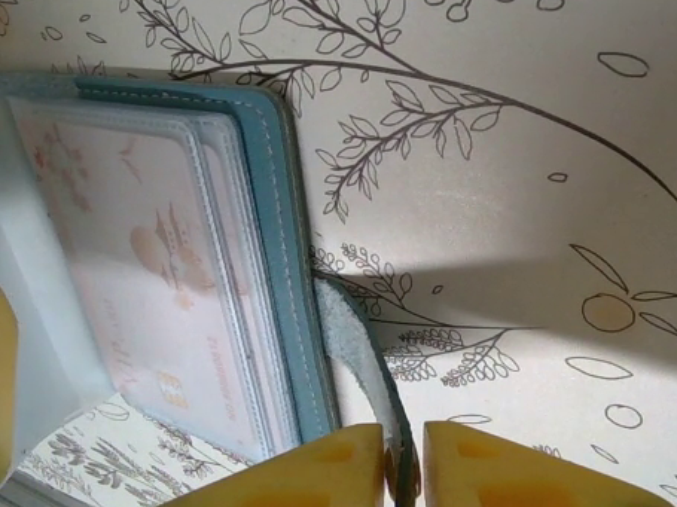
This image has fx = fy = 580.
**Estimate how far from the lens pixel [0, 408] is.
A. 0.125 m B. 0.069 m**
A

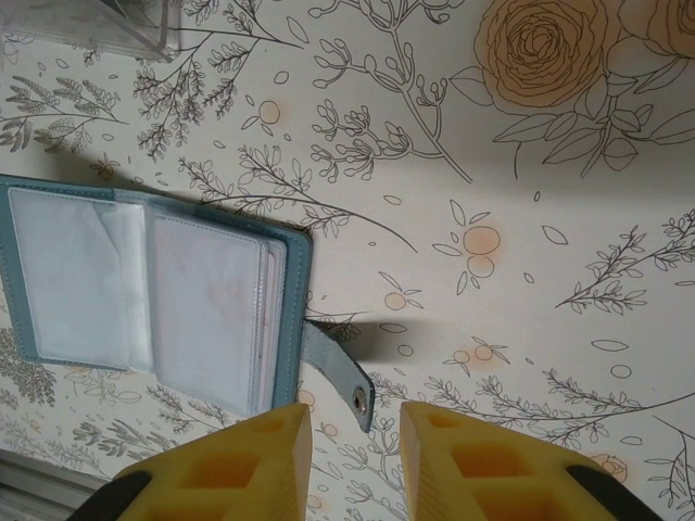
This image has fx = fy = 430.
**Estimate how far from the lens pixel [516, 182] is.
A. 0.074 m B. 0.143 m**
B

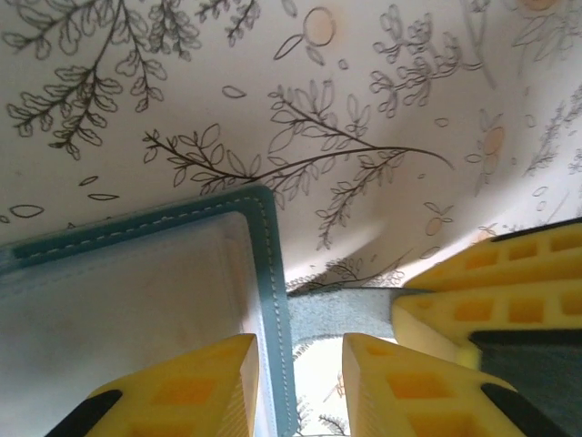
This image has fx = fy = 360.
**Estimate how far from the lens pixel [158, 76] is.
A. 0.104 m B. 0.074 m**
B

